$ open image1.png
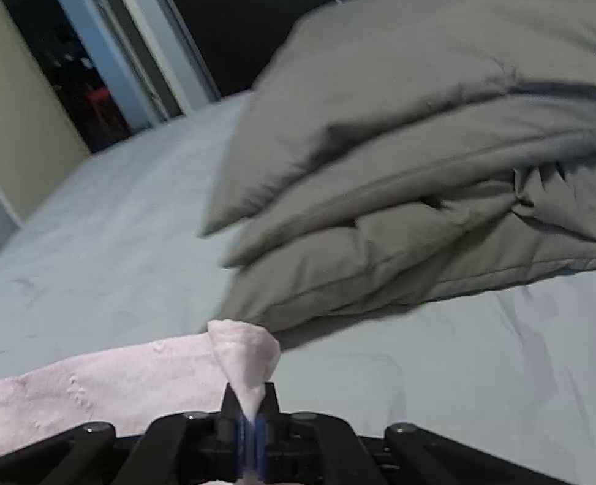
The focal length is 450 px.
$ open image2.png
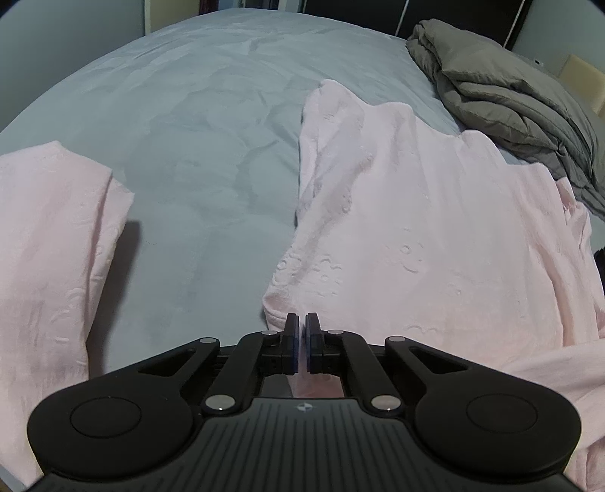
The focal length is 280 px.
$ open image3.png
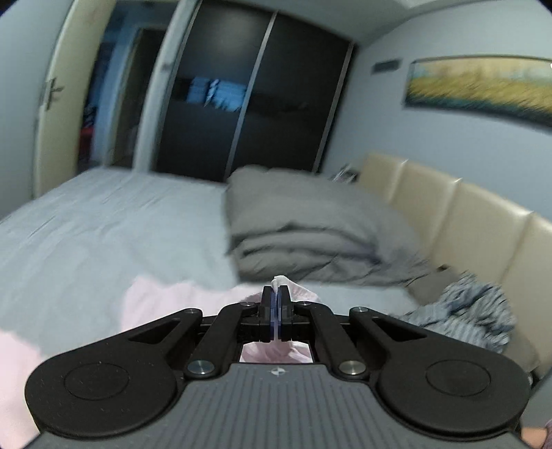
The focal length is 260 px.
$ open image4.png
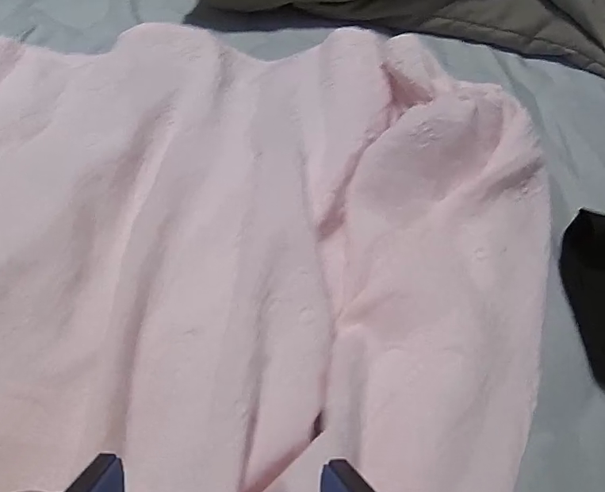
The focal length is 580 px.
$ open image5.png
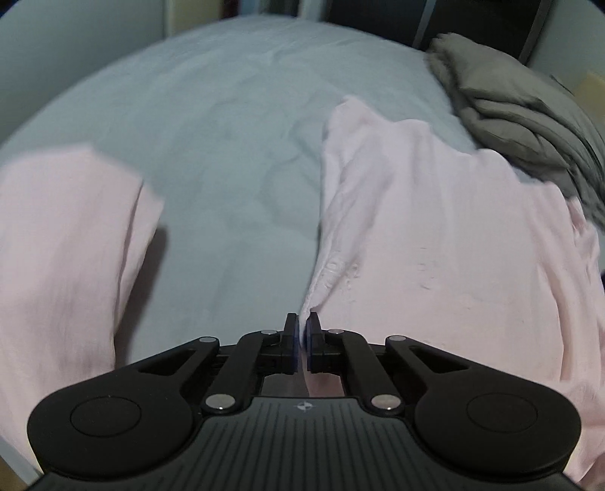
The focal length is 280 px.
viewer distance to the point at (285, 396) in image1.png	41 centimetres.
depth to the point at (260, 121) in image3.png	242 centimetres.
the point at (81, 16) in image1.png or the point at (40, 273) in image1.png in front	The point at (40, 273) in image1.png.
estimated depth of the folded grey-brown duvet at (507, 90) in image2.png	43 centimetres.
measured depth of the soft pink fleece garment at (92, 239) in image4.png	32 centimetres.
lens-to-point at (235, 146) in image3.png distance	246 centimetres.
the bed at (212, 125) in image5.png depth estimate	33 centimetres.
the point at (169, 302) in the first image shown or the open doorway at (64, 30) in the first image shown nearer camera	The point at (169, 302) in the first image shown.
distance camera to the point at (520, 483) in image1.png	6 centimetres.
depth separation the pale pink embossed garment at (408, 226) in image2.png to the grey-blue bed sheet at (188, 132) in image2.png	5 centimetres.
